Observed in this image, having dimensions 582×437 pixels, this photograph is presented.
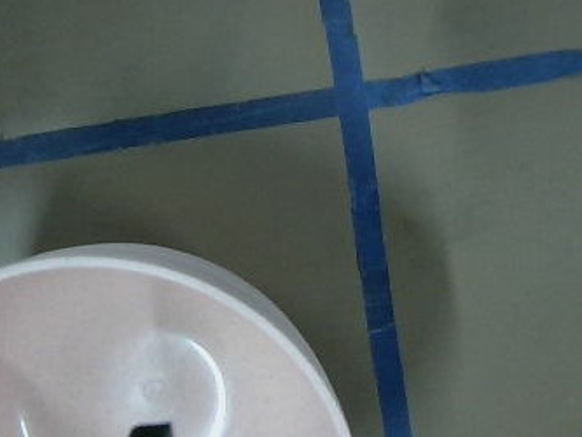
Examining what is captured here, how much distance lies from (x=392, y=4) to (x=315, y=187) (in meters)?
0.067

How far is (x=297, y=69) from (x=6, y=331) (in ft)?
0.426

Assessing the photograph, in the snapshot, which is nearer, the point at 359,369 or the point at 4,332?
the point at 4,332

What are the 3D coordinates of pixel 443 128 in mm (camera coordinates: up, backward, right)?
(30, -267, 51)

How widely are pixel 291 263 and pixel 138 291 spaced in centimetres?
5.3

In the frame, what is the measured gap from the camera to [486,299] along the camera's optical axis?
0.284 meters

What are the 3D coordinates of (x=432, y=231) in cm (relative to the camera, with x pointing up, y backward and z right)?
(-0.4, -27.8, 4.9)

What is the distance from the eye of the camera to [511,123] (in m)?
0.265

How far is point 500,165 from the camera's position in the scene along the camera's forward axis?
0.885 feet

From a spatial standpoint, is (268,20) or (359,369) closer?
(268,20)

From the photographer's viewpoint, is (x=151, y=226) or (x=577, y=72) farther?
(x=151, y=226)

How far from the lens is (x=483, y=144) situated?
0.268m

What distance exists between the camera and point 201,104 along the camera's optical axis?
10.65 inches

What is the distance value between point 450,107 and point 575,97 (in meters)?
0.041

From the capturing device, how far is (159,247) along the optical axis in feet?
0.940

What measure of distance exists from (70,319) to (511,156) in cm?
16.2

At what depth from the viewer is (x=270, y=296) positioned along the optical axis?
0.950ft

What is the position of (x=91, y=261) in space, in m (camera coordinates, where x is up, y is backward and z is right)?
(-0.011, -0.218, -0.053)

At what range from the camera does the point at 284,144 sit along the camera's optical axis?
0.894 ft

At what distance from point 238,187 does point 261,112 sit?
2.7 cm

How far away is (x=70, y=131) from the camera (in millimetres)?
276
